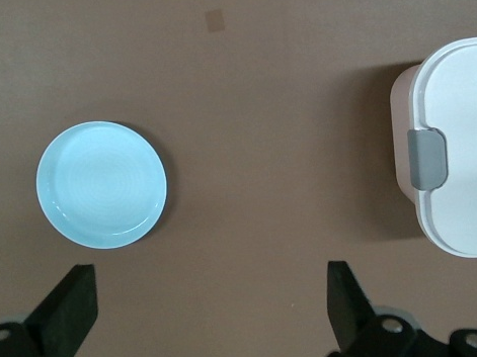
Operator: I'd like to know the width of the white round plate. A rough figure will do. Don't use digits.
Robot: seven inches
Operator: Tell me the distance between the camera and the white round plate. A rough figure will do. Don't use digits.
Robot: twenty-two inches
